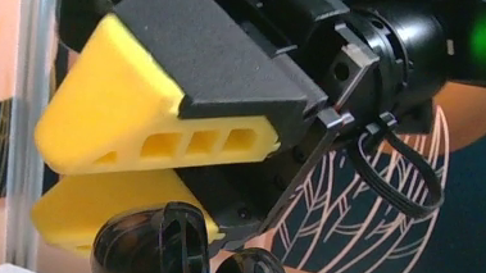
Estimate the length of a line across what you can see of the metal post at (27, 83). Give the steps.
Real size ≈ 5.4 cm
Edge pixels: (15, 83), (49, 85)
Size in pixels = √((49 − 15)² + (85 − 83)²) = 34 px
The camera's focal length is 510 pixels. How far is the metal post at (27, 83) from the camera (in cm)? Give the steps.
Depth = focal length × real size / size in pixels = 510 × 5.4 / 34 = 81.0 cm
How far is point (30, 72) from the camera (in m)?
0.841
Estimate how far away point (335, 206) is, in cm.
73.1
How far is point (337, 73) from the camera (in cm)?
16.4
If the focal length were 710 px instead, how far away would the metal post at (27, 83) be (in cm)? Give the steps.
Depth = focal length × real size / size in pixels = 710 × 5.4 / 34 = 112.8 cm
